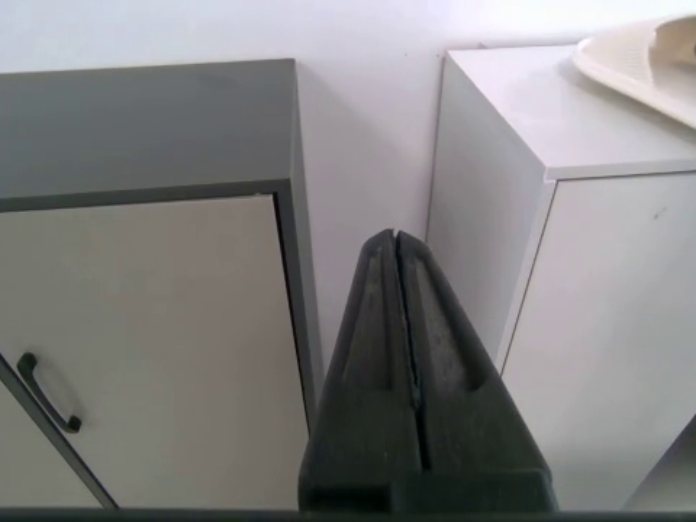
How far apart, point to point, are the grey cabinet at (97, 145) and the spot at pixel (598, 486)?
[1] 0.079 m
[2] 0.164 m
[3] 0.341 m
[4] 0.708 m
[4]
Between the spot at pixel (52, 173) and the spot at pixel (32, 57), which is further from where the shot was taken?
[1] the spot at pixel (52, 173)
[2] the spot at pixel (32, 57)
[2]
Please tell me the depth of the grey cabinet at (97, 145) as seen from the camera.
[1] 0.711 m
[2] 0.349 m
[2]
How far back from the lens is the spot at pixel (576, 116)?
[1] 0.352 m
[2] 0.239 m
[1]
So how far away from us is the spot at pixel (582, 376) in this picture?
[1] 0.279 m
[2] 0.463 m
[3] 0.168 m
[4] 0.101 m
[2]
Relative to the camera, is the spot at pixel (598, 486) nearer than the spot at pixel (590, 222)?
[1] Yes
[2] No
[2]
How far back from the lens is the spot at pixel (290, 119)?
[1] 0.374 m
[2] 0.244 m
[1]
